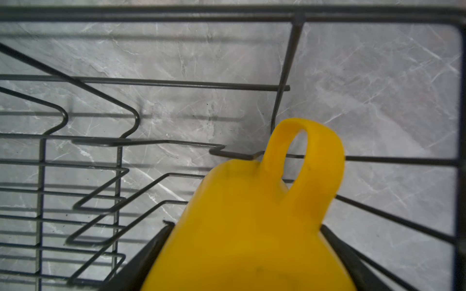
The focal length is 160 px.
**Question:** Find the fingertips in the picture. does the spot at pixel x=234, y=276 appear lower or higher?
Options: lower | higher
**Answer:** lower

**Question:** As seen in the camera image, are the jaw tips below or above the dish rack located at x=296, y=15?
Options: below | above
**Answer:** below

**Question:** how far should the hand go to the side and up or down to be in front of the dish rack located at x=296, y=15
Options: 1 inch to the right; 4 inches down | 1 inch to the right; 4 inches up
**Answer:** 1 inch to the right; 4 inches up

